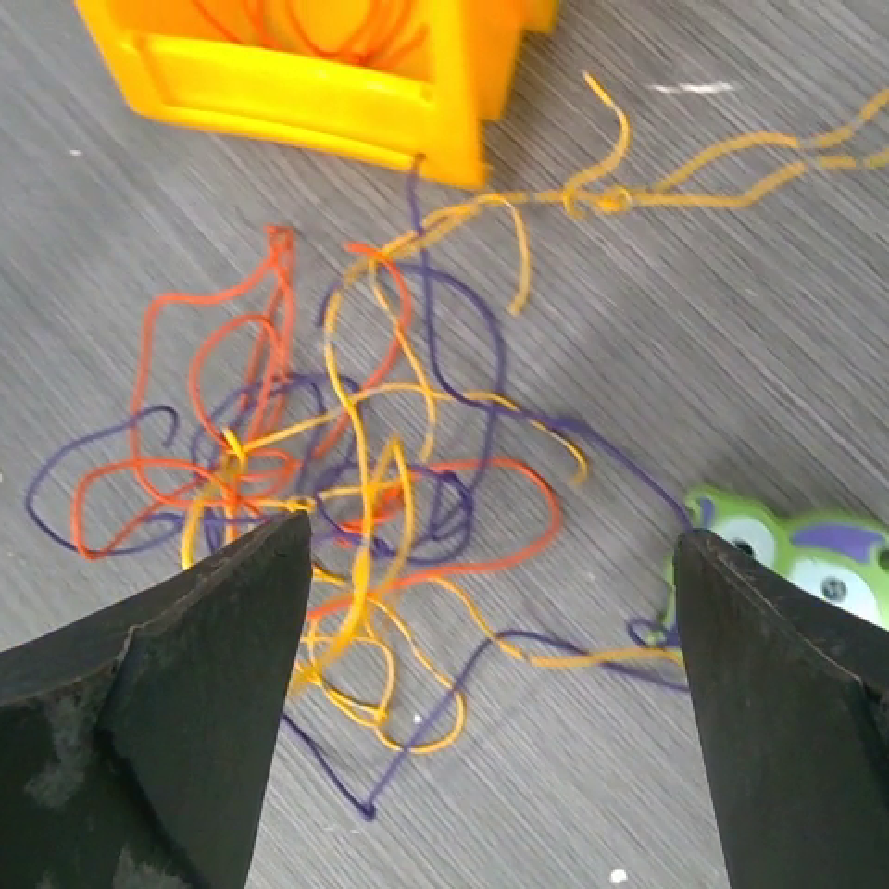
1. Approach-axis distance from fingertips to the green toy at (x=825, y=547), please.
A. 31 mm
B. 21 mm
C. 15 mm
A
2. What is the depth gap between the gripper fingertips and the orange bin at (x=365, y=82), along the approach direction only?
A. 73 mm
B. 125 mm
B
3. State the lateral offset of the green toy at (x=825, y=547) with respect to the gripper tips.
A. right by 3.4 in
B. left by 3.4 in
A
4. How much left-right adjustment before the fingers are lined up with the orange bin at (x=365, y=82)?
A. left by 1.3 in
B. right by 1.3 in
A
